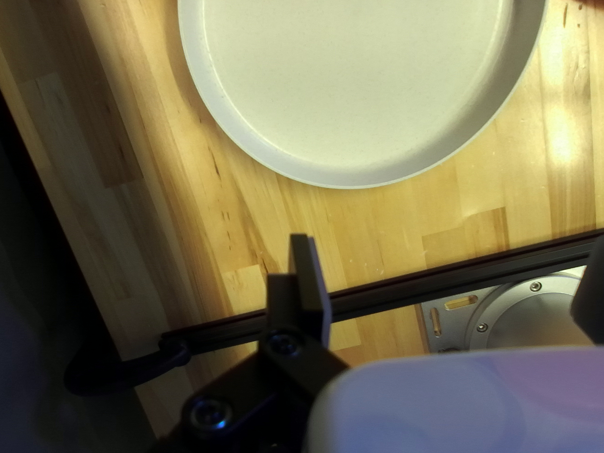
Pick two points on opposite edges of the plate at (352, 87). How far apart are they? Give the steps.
Physical size ≈ 22.4 cm
Opposite edges: (200, 94), (510, 94)
Size in pixels = 510 - 200 = 310 px
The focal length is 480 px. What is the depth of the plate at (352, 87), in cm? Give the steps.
Distance = focal length · physical size / size in pixels = 480 · 22.4 / 310 = 34.7 cm
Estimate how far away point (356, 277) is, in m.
0.42
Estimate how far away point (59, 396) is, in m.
0.48
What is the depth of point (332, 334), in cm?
44.3
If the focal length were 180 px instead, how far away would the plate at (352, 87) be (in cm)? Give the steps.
Distance = focal length · physical size / size in pixels = 180 · 22.4 / 310 = 13.0 cm
